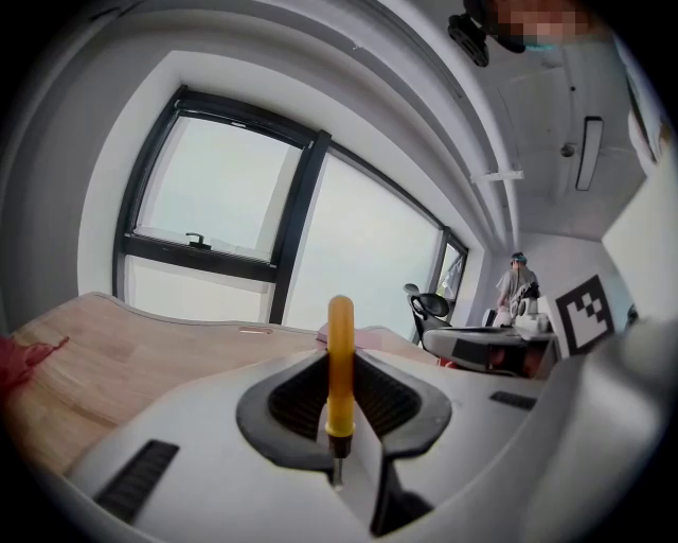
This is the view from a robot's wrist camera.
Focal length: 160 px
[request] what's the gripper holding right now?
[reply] it's holding a screwdriver with a yellow handle.
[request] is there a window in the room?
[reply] yes, there is
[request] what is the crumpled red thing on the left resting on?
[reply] the crumpled red thing is on the wooden table.
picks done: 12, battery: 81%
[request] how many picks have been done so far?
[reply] 12 picks
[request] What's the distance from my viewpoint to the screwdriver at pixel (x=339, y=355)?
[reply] About 4in from the camera.
